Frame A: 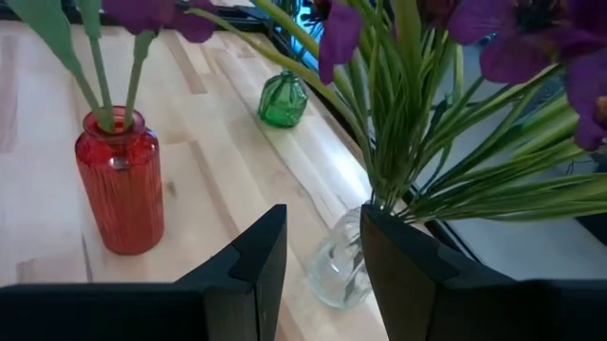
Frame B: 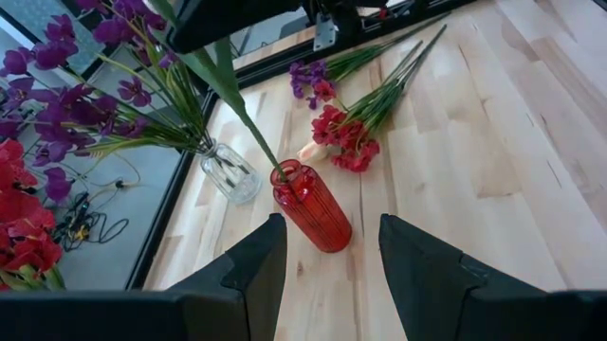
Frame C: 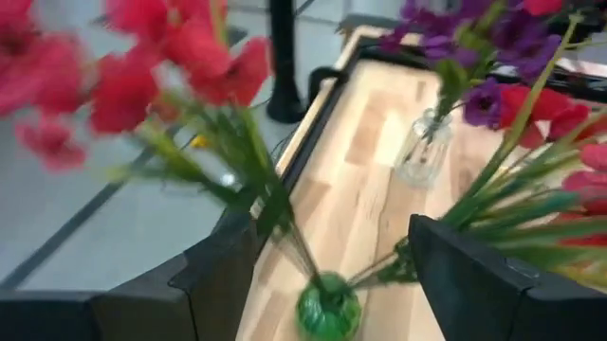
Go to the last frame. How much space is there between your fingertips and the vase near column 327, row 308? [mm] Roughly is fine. 200
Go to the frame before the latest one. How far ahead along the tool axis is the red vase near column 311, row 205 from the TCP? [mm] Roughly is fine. 188
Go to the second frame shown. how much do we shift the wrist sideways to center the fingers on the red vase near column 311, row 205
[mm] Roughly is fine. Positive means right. -5
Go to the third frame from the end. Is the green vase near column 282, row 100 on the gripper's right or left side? left
